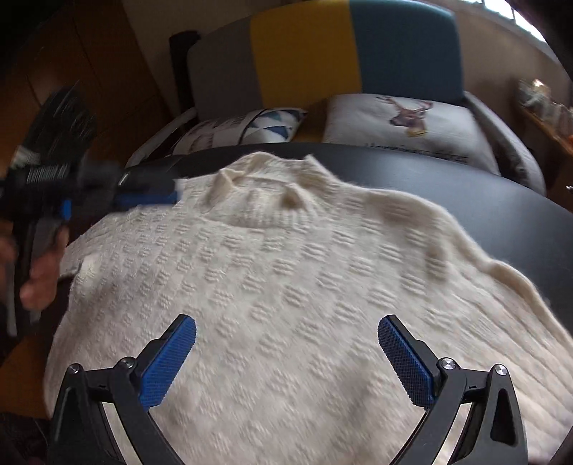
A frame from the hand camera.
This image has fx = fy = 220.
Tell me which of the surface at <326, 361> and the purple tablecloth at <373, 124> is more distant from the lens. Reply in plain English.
I can't see the purple tablecloth here.
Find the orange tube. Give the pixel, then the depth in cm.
I'd need a view that shows the orange tube, and this one doesn't.
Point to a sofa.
<304, 64>
